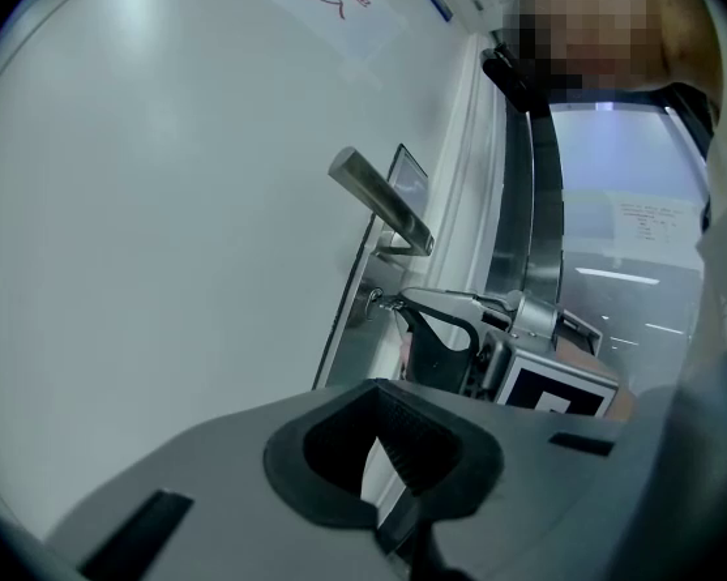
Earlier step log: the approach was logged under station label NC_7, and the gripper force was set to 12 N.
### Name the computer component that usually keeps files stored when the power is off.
A storage drive, such as an SSD or hard disk, keeps files when the power is off.

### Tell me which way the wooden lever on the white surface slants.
The lever is metal rather than wooden, and it slants from upper left down to lower right.

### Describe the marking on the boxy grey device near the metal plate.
It has a square marker with a white border, a black area and a white shape inside.

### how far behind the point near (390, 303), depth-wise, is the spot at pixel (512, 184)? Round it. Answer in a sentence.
That's about 0.30 m.

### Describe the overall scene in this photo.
A wide-angle view from a gripper shows a large pale surface, like a door, with a metal lever and a plate on it. Another gripper-like device with a black-and-white marker reaches in near the plate, and a glass-like panel is on the right. Part of a person, with a pixelated face, is visible at the top right.

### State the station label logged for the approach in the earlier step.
The approach was logged under station label NC_7.

